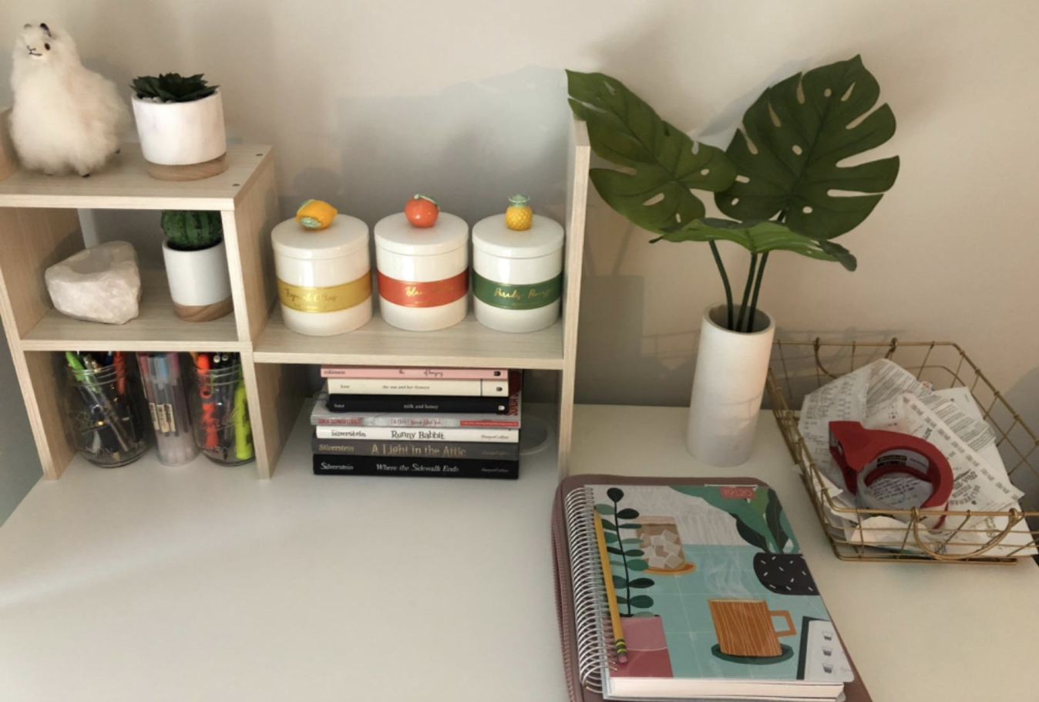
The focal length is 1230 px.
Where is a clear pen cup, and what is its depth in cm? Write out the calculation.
Position in the image: (107, 414)
Edge pixels: (98, 368), (116, 465)
Size in the image = √((116 − 98)² + (465 − 368)²) = 99 px
Physical size ≈ 10.7 cm
Distance from the camera = focal length × physical size / size in the image = 1230 × 10.7 / 99 = 132.9 cm
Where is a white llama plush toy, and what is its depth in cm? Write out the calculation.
Position in the image: (62, 106)
Edge pixels: (28, 24), (89, 175)
Size in the image = √((89 − 28)² + (175 − 24)²) = 163 px
Physical size ≈ 16.0 cm
Distance from the camera = focal length × physical size / size in the image = 1230 × 16.0 / 163 = 120.7 cm
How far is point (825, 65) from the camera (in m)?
1.31
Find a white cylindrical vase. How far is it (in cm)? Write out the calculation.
Position in the image: (727, 388)
Edge pixels: (715, 465), (738, 309)
Size in the image = √((738 − 715)² + (465 − 309)²) = 158 px
Physical size ≈ 17.1 cm
Distance from the camera = focal length × physical size / size in the image = 1230 × 17.1 / 158 = 133.1 cm
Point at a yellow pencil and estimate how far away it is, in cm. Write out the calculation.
Position in the image: (610, 592)
Edge pixels: (596, 511), (623, 662)
Size in the image = √((623 − 596)² + (662 − 511)²) = 153 px
Physical size ≈ 13.9 cm
Distance from the camera = focal length × physical size / size in the image = 1230 × 13.9 / 153 = 111.7 cm
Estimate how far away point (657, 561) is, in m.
1.18
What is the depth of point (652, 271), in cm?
143.8
